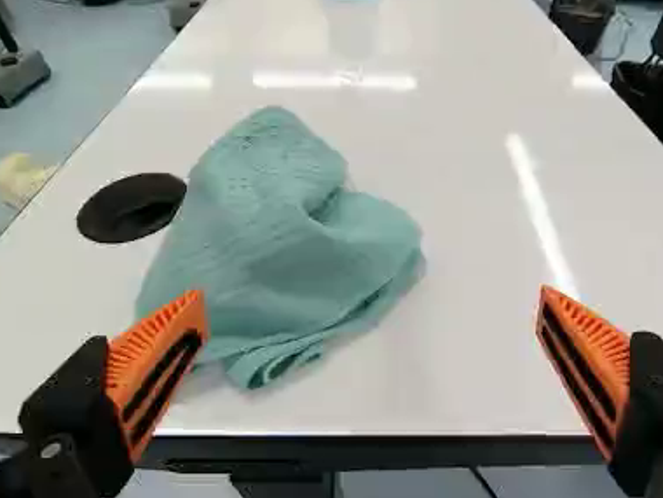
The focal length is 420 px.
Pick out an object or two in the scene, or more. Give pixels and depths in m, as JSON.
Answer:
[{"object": "crumpled green towel", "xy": [283, 247], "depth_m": 0.237}, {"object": "round black grommet", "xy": [133, 208], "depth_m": 0.341}, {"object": "white table", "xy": [473, 159], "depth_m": 0.383}]

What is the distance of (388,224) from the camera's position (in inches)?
10.85

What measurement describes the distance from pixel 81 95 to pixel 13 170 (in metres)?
0.823

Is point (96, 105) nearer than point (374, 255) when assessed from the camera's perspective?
No

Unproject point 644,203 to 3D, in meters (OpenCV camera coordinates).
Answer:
(0.269, -0.038, 0.332)

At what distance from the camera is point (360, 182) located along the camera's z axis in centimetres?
36.5

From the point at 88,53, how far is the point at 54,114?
723 millimetres

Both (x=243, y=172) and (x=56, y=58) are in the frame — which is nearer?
(x=243, y=172)

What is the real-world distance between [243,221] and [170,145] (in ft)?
0.731

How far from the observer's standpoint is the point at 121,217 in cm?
33.5

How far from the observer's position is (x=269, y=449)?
23.6 cm

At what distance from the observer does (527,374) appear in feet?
0.775

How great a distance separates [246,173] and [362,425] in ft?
0.511

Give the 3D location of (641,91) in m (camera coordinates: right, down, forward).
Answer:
(1.000, -0.505, 1.216)

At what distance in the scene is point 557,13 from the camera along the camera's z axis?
1.795 metres

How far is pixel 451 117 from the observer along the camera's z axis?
0.438 meters

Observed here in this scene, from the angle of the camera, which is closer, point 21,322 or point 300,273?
point 300,273

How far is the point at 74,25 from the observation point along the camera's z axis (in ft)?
9.224
